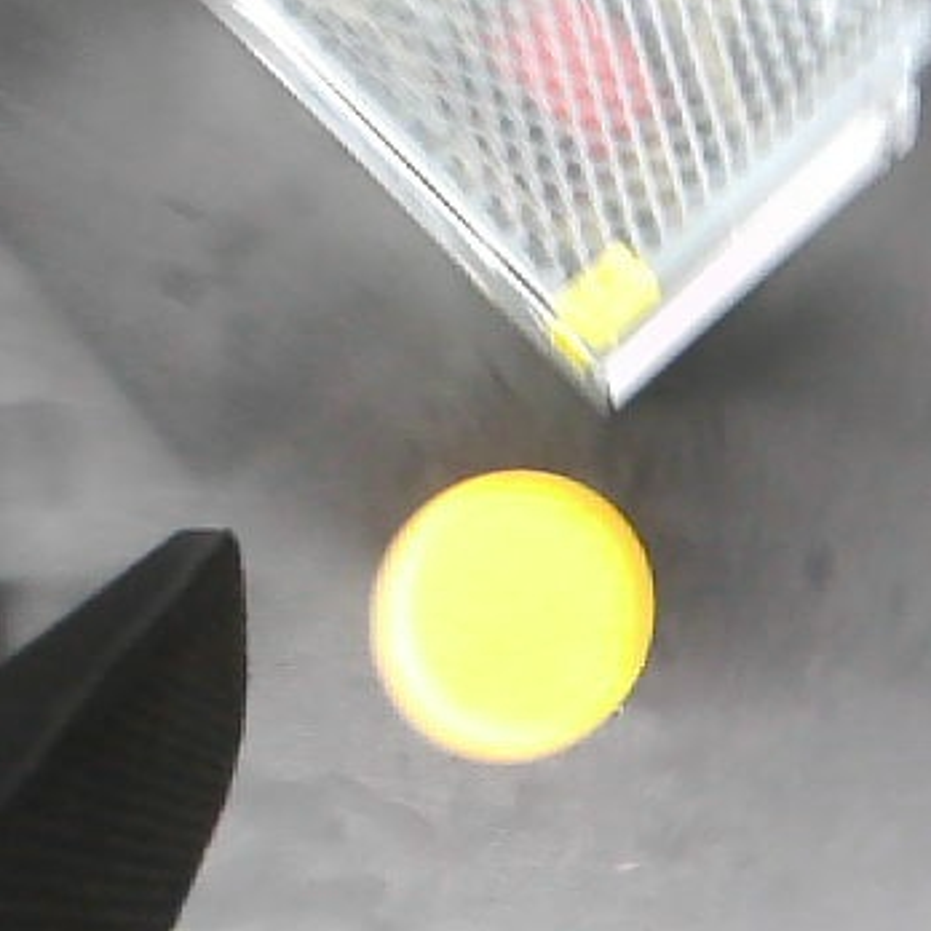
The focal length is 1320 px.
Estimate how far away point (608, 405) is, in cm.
26.9
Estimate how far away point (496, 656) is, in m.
0.187
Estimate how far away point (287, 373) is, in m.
0.273
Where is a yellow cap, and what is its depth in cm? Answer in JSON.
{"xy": [512, 595], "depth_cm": 18.9}
